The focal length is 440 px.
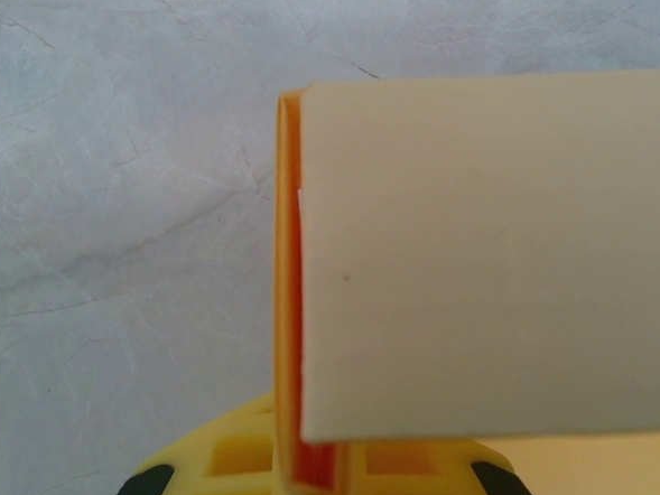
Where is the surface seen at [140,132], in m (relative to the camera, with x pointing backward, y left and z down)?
(-0.178, 0.078, -0.047)

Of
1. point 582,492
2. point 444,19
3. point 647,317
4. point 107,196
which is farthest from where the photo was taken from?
point 444,19

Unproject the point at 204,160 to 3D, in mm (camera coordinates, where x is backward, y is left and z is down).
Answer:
(-171, 49, -34)

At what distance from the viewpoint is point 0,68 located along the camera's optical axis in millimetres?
197

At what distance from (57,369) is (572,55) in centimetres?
22.5

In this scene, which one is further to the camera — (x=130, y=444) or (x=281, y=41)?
(x=281, y=41)

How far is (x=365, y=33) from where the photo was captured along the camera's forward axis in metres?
0.189

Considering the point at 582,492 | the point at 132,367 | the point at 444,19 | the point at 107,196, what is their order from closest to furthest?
the point at 582,492
the point at 132,367
the point at 107,196
the point at 444,19

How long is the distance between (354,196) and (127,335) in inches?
4.77

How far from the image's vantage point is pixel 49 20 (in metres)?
0.207

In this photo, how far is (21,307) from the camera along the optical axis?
153 millimetres

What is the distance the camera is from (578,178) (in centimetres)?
5.7

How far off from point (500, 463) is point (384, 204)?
0.041m

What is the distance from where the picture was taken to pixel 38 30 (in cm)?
20.5

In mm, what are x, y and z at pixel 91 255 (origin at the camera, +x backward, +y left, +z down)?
(-159, 88, 3)

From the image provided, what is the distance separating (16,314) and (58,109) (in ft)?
0.297

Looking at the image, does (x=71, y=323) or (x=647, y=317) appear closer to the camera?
(x=647, y=317)

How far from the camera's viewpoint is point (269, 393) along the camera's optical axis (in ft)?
0.448

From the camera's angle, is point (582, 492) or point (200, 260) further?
point (200, 260)

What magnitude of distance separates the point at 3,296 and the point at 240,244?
89 mm

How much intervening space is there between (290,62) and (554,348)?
0.552 ft

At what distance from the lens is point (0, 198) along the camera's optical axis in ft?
0.561

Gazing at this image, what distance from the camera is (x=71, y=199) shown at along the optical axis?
0.553 ft
